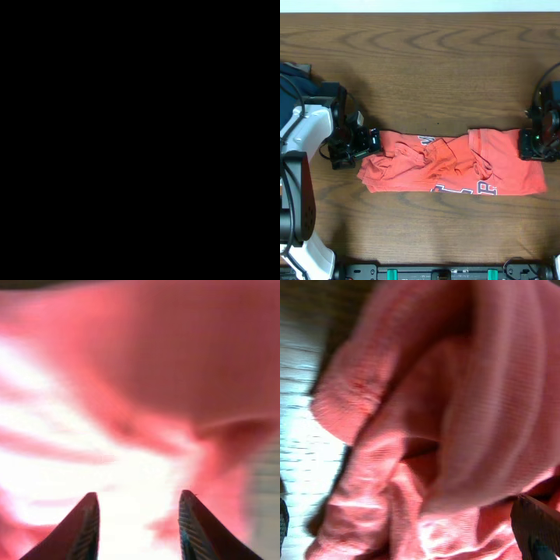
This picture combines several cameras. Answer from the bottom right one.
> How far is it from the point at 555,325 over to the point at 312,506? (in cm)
10.8 centimeters
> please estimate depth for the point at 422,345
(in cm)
7.0 centimeters
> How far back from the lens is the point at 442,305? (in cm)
6.5 centimeters
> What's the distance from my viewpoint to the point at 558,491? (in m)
0.110 meters
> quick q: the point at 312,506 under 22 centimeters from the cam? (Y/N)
Y
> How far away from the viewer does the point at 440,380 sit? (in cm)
7.1 centimeters
